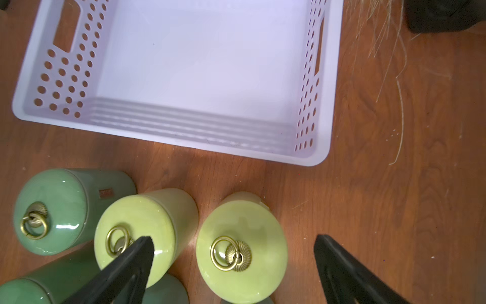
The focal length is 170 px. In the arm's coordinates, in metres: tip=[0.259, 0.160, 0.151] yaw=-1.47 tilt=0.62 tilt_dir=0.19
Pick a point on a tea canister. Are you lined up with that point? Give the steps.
Tea canister: at (157, 214)
Where the gripper would land, going straight down: (239, 226)
Offset right in the image ≈ -0.075 m
Offset up in the image ≈ 0.005 m
Image right, in the arm's axes = (cos(yaw), sin(yaw)) = (cos(-1.47), sin(-1.47)) = (0.101, -0.995)
Image up, in the arm's axes = (-sin(yaw), cos(yaw)) = (0.995, 0.101)
Move = offset right * image right + offset up * image up = -0.075 * (0.101, -0.995) + 0.005 * (0.995, 0.101) = (-0.003, 0.075) m
Target = tip + move = (0.259, 0.160) + (-0.003, 0.075) = (0.256, 0.235) m
Length of the move = sqrt((-0.003)^2 + 0.075^2) = 0.075 m
Lined up (within 0.02 m)? 0.075 >= 0.02, so no
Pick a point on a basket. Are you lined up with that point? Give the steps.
Basket: at (213, 75)
Where the gripper would land, going straight down: (239, 226)
Offset right in the image ≈ -0.043 m
Offset up in the image ≈ 0.177 m
Image right, in the arm's axes = (cos(yaw), sin(yaw)) = (cos(-1.47), sin(-1.47)) = (0.101, -0.995)
Image up, in the arm's axes = (-sin(yaw), cos(yaw)) = (0.995, 0.101)
Move = offset right * image right + offset up * image up = -0.043 * (0.101, -0.995) + 0.177 * (0.995, 0.101) = (0.172, 0.061) m
Target = tip + move = (0.259, 0.160) + (0.172, 0.061) = (0.431, 0.221) m
Length of the move = sqrt(0.172^2 + 0.061^2) = 0.182 m
Lined up (within 0.02 m)? 0.182 >= 0.02, so no
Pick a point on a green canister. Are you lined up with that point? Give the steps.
Green canister: at (64, 198)
Where the gripper would land, going straight down: (239, 226)
Offset right in the image ≈ -0.169 m
Offset up in the image ≈ 0.016 m
Image right, in the arm's axes = (cos(yaw), sin(yaw)) = (cos(-1.47), sin(-1.47)) = (0.101, -0.995)
Image up, in the arm's axes = (-sin(yaw), cos(yaw)) = (0.995, 0.101)
Move = offset right * image right + offset up * image up = -0.169 * (0.101, -0.995) + 0.016 * (0.995, 0.101) = (-0.001, 0.170) m
Target = tip + move = (0.259, 0.160) + (-0.001, 0.170) = (0.258, 0.330) m
Length of the move = sqrt((-0.001)^2 + 0.170^2) = 0.170 m
Lined up (within 0.02 m)? 0.170 >= 0.02, so no
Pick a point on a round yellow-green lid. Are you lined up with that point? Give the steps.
Round yellow-green lid: at (135, 212)
Where the gripper would land, going straight down: (239, 226)
Offset right in the image ≈ -0.094 m
Offset up in the image ≈ 0.006 m
Image right, in the arm's axes = (cos(yaw), sin(yaw)) = (cos(-1.47), sin(-1.47)) = (0.101, -0.995)
Image up, in the arm's axes = (-sin(yaw), cos(yaw)) = (0.995, 0.101)
Move = offset right * image right + offset up * image up = -0.094 * (0.101, -0.995) + 0.006 * (0.995, 0.101) = (-0.004, 0.094) m
Target = tip + move = (0.259, 0.160) + (-0.004, 0.094) = (0.255, 0.254) m
Length of the move = sqrt((-0.004)^2 + 0.094^2) = 0.094 m
Lined up (within 0.02 m)? 0.094 >= 0.02, so no
